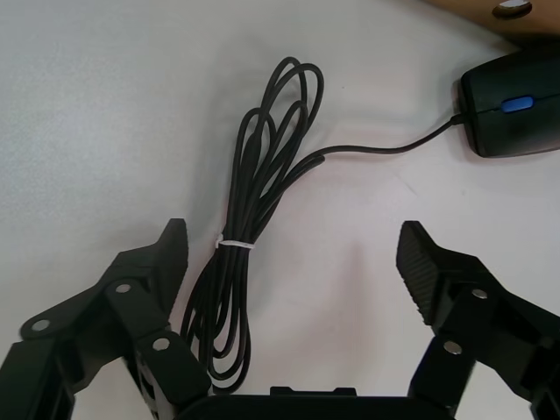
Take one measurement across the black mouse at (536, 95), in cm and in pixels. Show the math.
Actual span ≈ 5.6 cm
Edges: (526, 49), (548, 150)
Apparent span = √((548 - 526)² + (150 - 49)²) = 103 px
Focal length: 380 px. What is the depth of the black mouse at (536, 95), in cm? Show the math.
Depth = focal length · actual span / apparent span = 380 · 5.6 / 103 = 20.7 cm
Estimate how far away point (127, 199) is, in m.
0.159
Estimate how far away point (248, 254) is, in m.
0.168
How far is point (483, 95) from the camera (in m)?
0.198
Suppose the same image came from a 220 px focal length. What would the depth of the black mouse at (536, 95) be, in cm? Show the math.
Depth = focal length · actual span / apparent span = 220 · 5.6 / 103 = 12.0 cm
